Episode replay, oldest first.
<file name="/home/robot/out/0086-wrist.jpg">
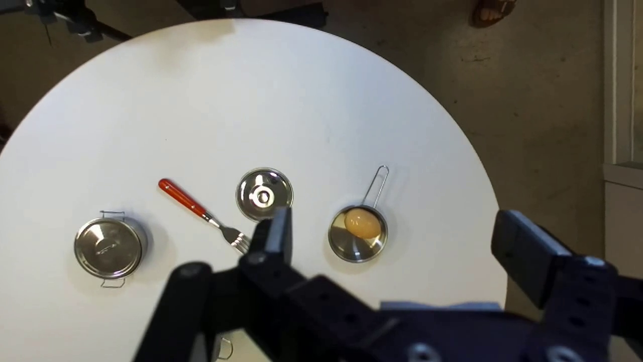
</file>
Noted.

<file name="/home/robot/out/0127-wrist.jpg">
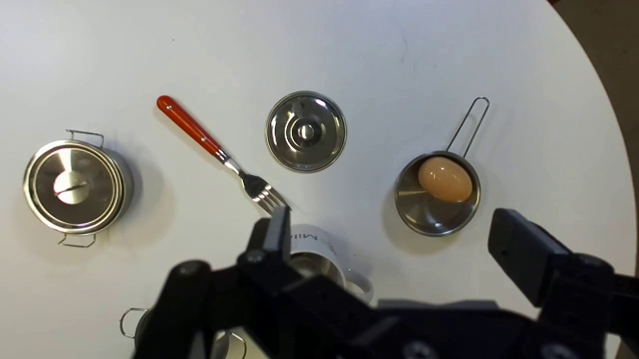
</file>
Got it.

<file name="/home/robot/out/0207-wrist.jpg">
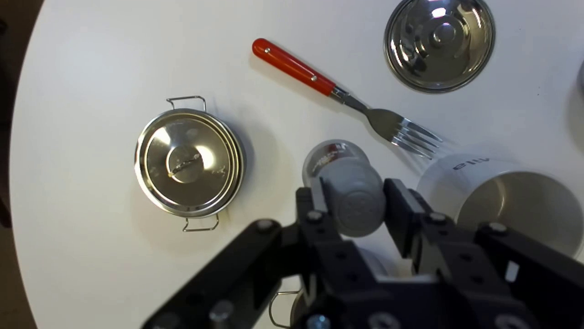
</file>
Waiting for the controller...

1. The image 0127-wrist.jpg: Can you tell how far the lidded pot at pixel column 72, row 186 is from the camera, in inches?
It's about 15.1 inches away.
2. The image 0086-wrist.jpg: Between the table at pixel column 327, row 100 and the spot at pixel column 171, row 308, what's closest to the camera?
The spot at pixel column 171, row 308 is closer to the camera.
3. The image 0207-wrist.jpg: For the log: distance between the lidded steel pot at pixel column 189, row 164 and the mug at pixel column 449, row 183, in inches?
About 8.8 inches, straight-line.
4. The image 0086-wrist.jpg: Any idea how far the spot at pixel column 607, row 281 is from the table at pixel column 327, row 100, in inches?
It's about 20.0 inches.
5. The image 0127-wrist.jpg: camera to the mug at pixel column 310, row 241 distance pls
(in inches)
Its depth is about 14.6 inches.
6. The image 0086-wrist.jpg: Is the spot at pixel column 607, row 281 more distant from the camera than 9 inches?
no
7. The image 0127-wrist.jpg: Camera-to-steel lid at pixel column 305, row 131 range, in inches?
The camera is 16.4 inches from the steel lid at pixel column 305, row 131.
